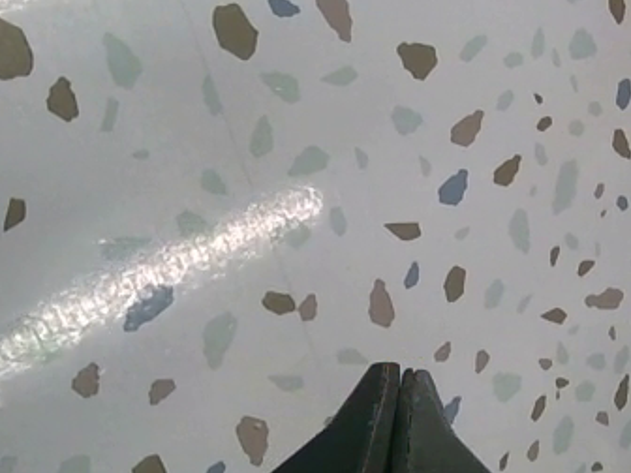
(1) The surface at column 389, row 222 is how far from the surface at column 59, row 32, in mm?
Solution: Roughly 135 mm in a straight line.
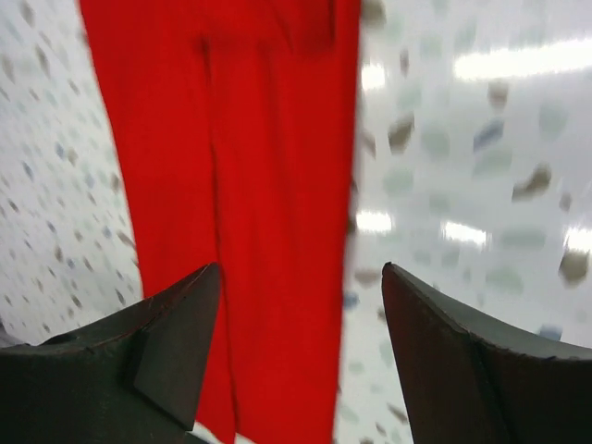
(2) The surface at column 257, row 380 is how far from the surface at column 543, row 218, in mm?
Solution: Roughly 271 mm in a straight line.
